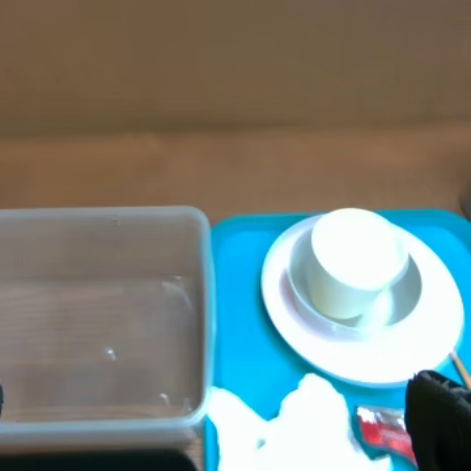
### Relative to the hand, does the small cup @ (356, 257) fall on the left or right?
right

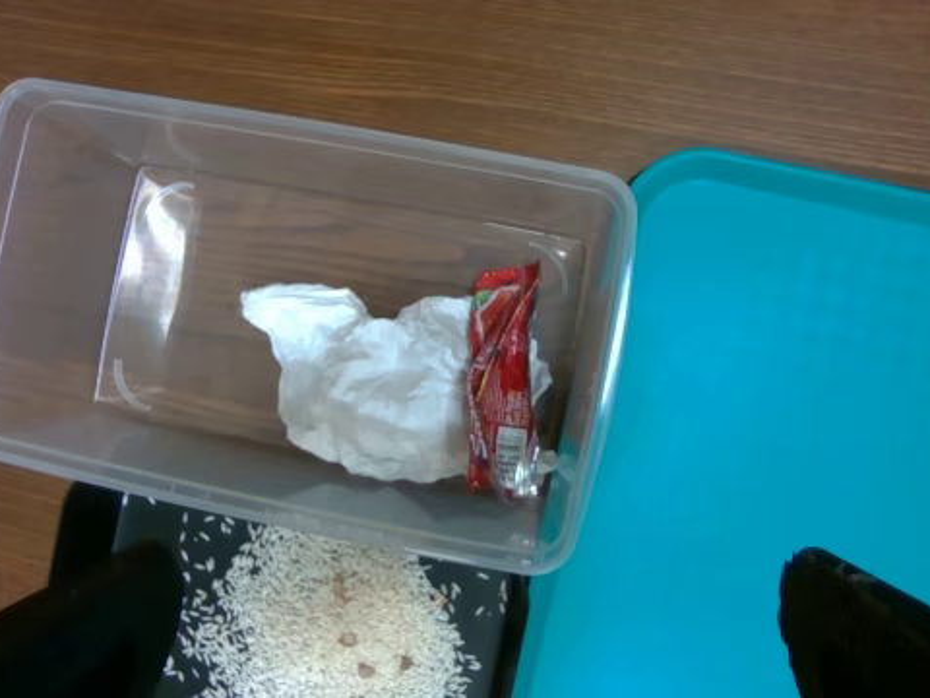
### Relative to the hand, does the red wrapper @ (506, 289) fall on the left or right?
right

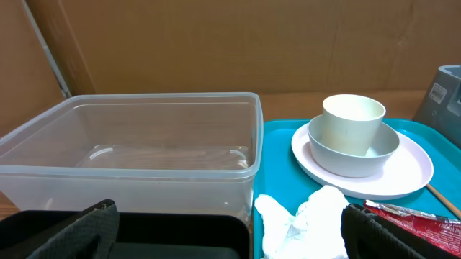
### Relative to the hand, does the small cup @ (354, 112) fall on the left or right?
right

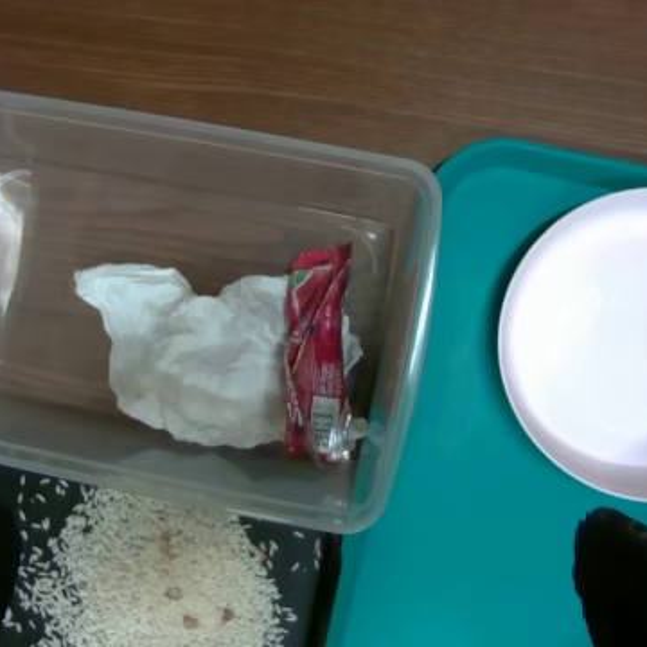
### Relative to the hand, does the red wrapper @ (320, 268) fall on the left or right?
right

